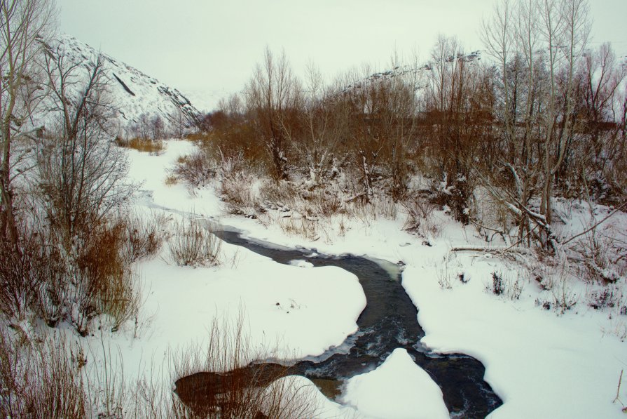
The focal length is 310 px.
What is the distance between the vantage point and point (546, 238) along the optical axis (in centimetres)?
871

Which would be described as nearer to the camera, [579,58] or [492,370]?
[492,370]

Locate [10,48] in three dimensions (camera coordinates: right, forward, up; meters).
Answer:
(-6.95, 7.17, 3.69)

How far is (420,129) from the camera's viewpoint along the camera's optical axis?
43.1 ft

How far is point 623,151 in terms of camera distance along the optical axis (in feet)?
38.9

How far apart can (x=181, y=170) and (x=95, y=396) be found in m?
18.2

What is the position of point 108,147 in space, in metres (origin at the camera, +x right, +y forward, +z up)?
(-4.62, 7.07, 1.39)

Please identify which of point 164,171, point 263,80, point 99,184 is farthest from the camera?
point 164,171

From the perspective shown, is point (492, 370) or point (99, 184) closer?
point (492, 370)

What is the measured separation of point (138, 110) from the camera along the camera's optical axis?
56.0 m

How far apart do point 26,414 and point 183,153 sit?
2534 cm

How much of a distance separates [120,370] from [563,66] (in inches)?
437

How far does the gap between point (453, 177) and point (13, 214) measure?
12.7 metres

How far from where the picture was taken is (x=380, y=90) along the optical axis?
13148 millimetres

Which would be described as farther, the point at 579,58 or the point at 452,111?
the point at 452,111

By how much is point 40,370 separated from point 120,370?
1.04m

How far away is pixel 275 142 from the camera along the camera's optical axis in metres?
16.9

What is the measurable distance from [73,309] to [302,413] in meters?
3.46

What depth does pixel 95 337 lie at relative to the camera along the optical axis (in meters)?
4.26

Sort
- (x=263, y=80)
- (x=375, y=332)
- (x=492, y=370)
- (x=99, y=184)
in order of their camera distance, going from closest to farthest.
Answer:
(x=492, y=370)
(x=375, y=332)
(x=99, y=184)
(x=263, y=80)

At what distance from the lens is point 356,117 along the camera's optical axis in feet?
47.1

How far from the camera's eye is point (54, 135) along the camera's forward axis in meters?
6.17

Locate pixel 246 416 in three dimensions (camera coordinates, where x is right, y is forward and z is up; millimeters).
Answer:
(-507, 2383, -1574)
